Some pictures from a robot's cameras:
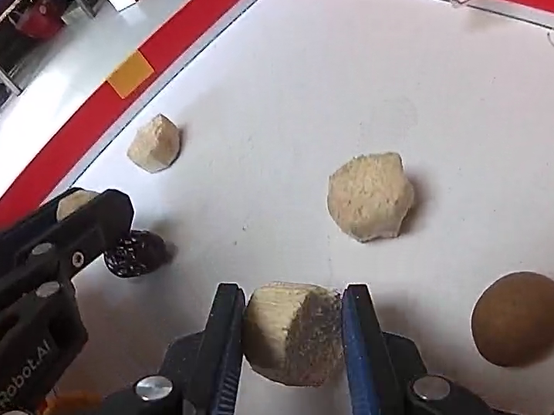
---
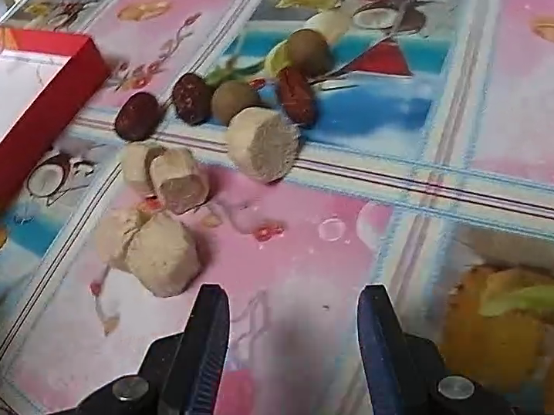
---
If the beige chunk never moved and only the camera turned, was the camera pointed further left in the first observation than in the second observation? Yes
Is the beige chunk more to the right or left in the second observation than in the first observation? Left
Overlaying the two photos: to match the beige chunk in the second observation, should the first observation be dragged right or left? Left
